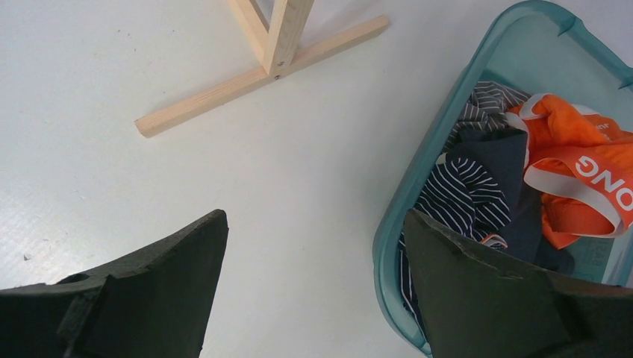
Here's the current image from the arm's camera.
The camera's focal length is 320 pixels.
(1) Relative to the gripper, is the orange cloth located at <578, 143> on the left side?
1: No
2: Yes
Solution: 1: No
(2) With the teal basket located at <539, 54> fixed, is moving the gripper to the right what it would take to align them?
1: No
2: Yes
Solution: 2: Yes
(3) In the image, going from the teal basket located at <539, 54> to the orange cloth located at <578, 143>, is the direction up or down?
1: up
2: down
Solution: 2: down
